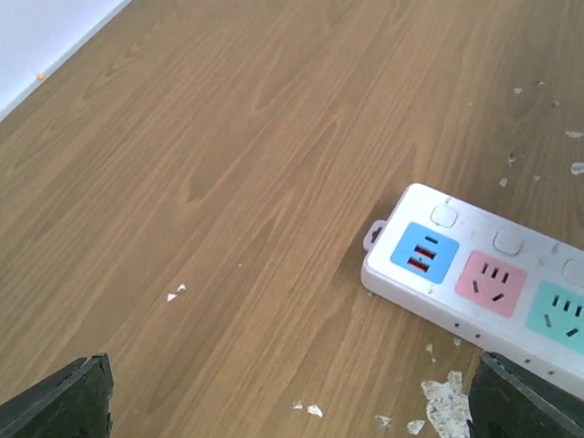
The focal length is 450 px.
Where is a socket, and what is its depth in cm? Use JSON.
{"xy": [489, 282], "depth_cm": 26.6}
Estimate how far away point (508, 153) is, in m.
0.353
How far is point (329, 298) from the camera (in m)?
0.302
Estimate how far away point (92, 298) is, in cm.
31.8
